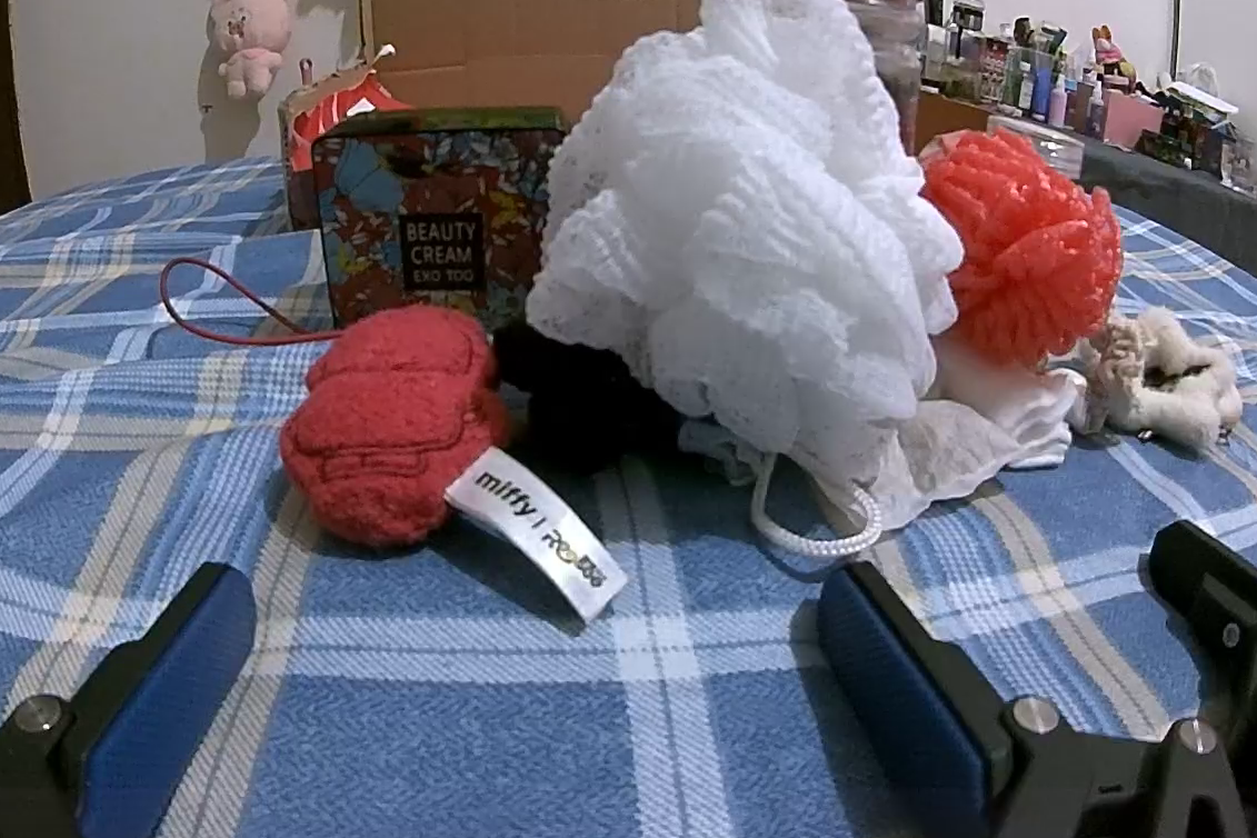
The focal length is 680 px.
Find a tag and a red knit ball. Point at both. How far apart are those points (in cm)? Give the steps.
Tag: at (499, 496), depth ≈ 11.6 cm
Red knit ball: at (1036, 280), depth ≈ 13.0 cm
Difference in the image plane ≈ 13.4 cm
Depth difference = 13.0 - 11.6 = 1.4 cm
Total distance = √(difference in the image plane² + depth difference²) = √(13.4² + 1.4²) = 13.5 cm
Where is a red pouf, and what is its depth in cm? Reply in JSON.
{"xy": [400, 405], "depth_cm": 12.2}
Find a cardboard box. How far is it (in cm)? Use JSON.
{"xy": [480, 33], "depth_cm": 46.7}
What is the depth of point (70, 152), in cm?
126.2
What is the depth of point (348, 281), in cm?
18.5
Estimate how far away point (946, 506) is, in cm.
12.8
